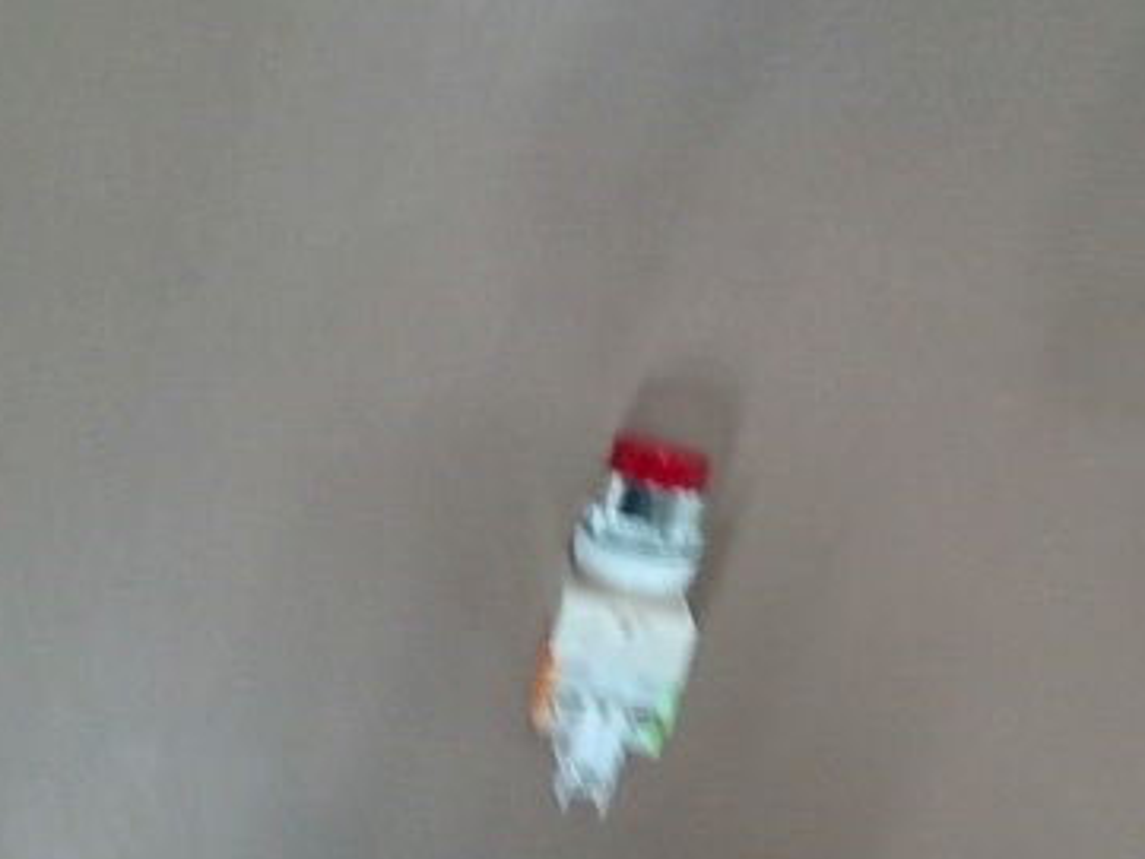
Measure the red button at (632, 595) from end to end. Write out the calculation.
Real span ~ 8.7 cm
Endpoints: (579, 801), (673, 442)
Apparent span = sqrt((673 - 579)**2 + (801 - 442)**2) = 371 px
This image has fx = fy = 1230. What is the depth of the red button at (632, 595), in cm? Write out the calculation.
Depth = focal length * real span / apparent span = 1230 * 8.7 / 371 = 28.8 cm
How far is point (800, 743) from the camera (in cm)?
32.0
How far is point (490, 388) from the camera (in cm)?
28.7
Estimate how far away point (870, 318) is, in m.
0.292
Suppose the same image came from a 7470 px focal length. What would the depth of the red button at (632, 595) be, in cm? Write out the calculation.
Depth = focal length * real span / apparent span = 7470 * 8.7 / 371 = 175.2 cm
